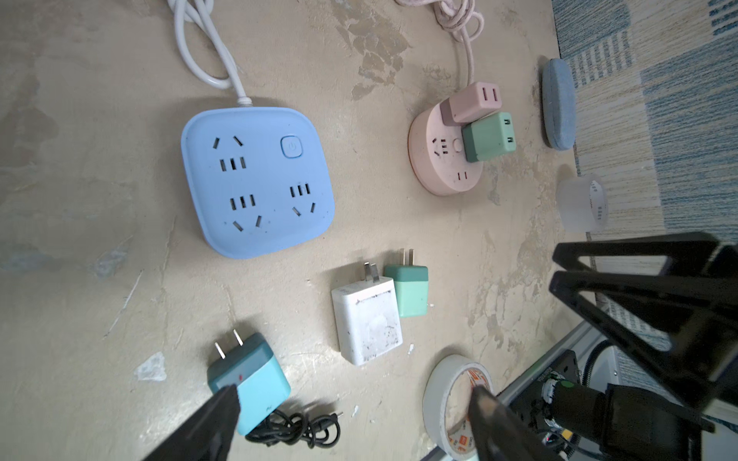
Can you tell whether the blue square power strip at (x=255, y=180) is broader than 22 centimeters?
no
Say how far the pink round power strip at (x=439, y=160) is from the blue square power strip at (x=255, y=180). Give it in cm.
19 centimeters
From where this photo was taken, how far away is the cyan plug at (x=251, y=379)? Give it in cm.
17 centimeters
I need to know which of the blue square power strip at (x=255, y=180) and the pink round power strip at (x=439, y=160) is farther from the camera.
the pink round power strip
